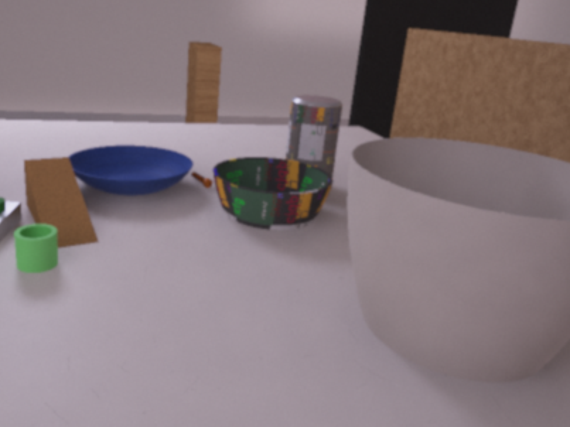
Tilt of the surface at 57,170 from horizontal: 23°
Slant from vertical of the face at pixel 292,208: 17°
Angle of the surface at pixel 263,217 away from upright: 20°
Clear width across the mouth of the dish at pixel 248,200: 132 millimetres
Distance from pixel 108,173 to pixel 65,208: 169 millimetres
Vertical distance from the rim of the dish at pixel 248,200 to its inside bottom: 40 millimetres
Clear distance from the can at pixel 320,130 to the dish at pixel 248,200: 12 millimetres
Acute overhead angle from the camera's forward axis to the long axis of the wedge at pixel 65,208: 36°
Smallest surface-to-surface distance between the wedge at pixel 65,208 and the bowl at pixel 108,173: 7 millimetres
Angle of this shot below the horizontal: 21°
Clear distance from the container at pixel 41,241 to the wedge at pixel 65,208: 11 millimetres
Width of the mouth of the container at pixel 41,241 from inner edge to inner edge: 26 millimetres
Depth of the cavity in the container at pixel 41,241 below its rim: 28 millimetres
